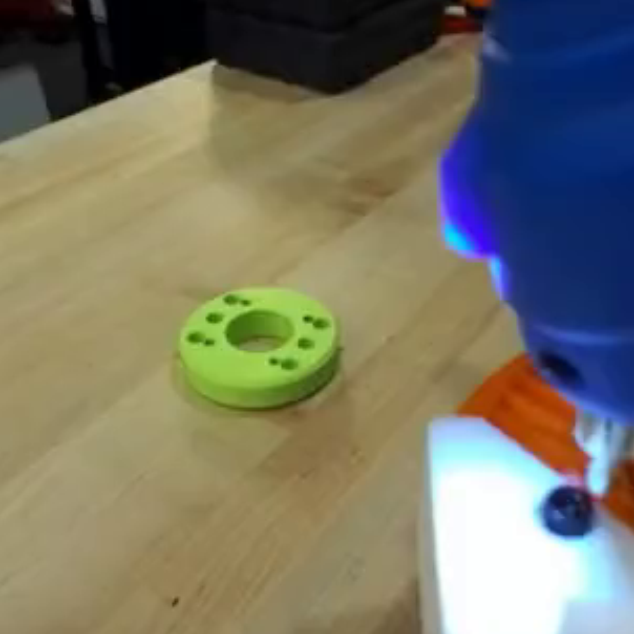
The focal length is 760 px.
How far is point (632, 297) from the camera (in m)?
0.112
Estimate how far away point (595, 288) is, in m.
0.113
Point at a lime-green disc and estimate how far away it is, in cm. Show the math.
Location: (257, 347)
Opposite edges: (177, 348), (339, 348)
Span in pixels = 339 − 177 = 162 px
Real span ≈ 8.8 cm
Depth = focal length × real span ÷ span in pixels = 760 × 8.8 ÷ 162 = 41.3 cm
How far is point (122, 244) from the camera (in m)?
0.533
